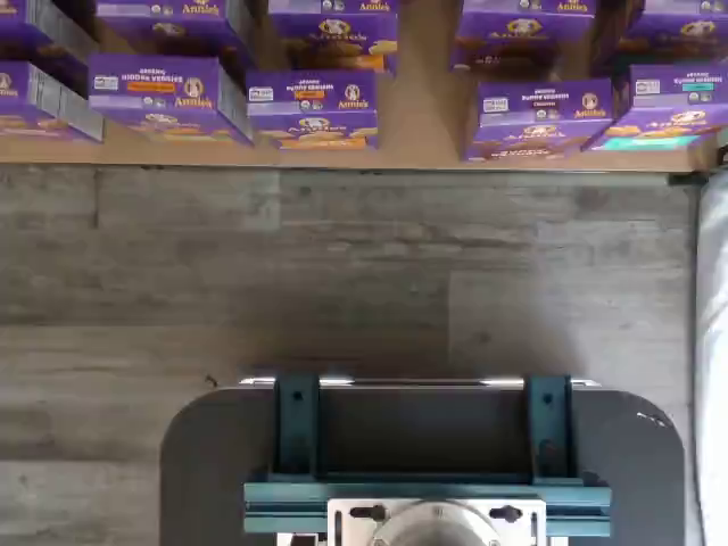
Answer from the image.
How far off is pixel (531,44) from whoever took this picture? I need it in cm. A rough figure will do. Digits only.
80
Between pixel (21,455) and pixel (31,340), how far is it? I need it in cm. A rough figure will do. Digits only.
17
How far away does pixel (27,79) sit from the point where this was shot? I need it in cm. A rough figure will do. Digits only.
75
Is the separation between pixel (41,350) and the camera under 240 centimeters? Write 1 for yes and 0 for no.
1
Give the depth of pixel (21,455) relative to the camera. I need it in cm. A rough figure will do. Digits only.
103
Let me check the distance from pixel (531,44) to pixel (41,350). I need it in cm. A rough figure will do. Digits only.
80
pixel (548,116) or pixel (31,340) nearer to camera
pixel (548,116)
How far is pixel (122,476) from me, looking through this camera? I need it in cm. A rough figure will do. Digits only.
102
